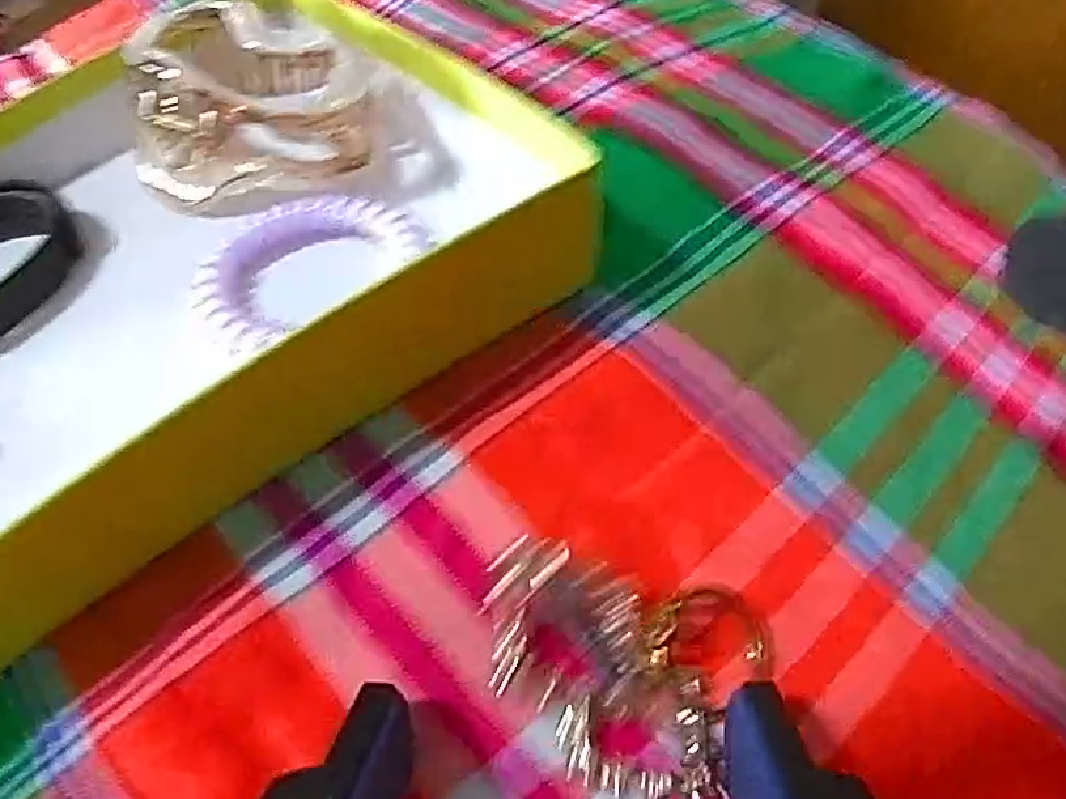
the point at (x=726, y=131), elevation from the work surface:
0 cm
